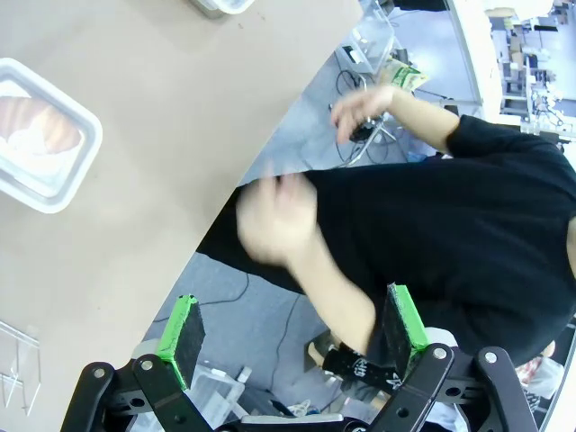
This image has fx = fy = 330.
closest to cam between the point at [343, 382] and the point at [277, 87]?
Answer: The point at [277, 87]
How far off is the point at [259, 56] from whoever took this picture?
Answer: Approximately 0.548 m
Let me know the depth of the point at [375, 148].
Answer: Approximately 2.373 m
